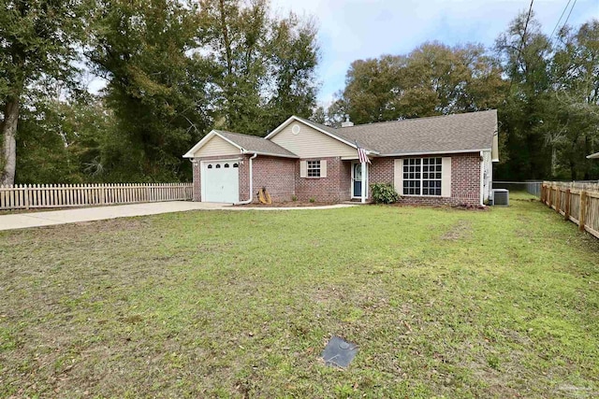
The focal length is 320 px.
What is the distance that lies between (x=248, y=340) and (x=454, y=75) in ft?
119

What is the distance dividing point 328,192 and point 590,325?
1338 cm

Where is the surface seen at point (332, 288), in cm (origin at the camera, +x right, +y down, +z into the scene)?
(40, 108, 390)

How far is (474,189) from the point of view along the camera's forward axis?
13.5 m

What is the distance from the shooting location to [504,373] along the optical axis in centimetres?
230

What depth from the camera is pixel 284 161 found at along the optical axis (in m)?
16.8

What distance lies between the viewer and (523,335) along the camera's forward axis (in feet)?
9.15

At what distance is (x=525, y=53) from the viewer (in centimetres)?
3005

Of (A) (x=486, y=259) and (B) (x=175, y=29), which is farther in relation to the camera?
(B) (x=175, y=29)

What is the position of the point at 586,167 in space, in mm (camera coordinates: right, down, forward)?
(25489, -2828, 28656)

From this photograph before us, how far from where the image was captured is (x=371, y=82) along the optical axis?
3428 centimetres

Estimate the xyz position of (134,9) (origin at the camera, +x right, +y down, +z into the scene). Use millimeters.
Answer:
(-10108, -11626, 19734)

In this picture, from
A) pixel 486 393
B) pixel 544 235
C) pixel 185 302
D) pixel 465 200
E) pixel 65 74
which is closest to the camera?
pixel 486 393

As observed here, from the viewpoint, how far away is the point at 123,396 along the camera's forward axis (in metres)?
2.05

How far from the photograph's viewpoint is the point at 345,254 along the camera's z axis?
548 centimetres

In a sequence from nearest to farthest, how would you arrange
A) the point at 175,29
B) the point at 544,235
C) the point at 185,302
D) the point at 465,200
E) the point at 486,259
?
1. the point at 185,302
2. the point at 486,259
3. the point at 544,235
4. the point at 465,200
5. the point at 175,29

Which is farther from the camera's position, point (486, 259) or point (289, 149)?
point (289, 149)

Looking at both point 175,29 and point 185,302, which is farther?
point 175,29

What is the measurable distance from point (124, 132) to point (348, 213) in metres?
19.0

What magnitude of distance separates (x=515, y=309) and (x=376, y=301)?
1.37 meters

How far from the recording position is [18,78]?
46.6 ft

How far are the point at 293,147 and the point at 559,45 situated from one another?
28564mm

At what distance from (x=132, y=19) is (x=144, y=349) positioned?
77.5ft
